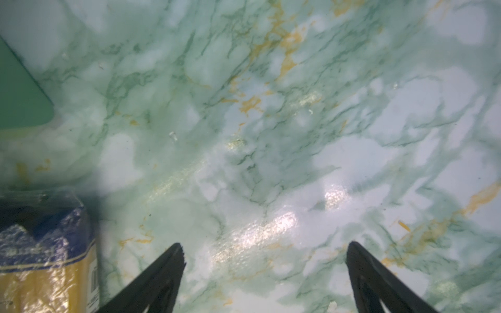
**For a straight-on approach to the white printed label near x=93, y=283, what lateral and vertical repositioning does the gripper need first?**
The offset is 11.9 centimeters left and 4.5 centimeters down.

**How far in front of the end effector tip, along its axis, is the white printed label near x=93, y=283?**
1.1 centimeters.

